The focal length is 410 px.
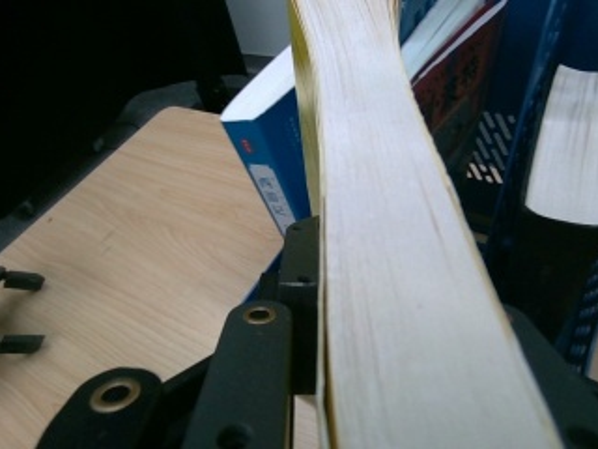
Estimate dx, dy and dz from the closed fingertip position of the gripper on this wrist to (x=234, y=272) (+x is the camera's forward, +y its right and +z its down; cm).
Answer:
(37.4, -8.9, 5.0)

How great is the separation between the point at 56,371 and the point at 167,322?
0.129 m

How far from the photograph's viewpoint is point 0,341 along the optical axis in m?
0.448

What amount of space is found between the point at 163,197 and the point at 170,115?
8.71 inches

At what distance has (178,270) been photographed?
1.666 feet

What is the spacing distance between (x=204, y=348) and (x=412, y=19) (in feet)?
1.175

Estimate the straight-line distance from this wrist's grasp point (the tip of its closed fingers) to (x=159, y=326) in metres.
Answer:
0.402

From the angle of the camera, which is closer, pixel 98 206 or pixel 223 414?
pixel 223 414

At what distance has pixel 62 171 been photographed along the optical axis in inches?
68.16

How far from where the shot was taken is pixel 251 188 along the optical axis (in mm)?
573

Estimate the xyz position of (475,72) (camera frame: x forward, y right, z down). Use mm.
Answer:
(298, 133, -115)

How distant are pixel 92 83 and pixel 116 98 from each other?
116 millimetres

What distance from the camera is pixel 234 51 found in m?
1.693

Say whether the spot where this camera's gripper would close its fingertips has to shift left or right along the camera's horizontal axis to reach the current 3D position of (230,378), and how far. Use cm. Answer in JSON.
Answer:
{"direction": "left", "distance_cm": 2.4}

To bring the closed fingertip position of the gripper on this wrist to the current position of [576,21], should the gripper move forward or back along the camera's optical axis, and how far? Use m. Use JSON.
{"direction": "forward", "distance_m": 0.158}

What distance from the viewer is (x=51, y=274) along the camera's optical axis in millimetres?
555

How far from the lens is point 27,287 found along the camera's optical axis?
0.528 meters

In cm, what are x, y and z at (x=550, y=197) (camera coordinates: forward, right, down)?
(19.6, 12.5, -1.3)

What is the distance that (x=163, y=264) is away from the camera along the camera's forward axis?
519mm

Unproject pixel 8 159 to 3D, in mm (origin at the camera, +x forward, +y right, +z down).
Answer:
(1456, -1015, -226)

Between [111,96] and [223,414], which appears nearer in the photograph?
[223,414]

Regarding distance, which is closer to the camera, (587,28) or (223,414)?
(223,414)

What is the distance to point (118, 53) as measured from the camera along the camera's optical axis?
1.633 m

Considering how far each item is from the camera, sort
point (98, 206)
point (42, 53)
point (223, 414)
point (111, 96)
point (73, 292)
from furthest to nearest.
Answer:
point (111, 96), point (42, 53), point (98, 206), point (73, 292), point (223, 414)

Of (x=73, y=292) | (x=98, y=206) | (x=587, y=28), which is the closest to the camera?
(x=587, y=28)

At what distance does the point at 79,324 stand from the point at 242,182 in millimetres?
270

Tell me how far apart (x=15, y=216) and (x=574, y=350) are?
1.900 meters
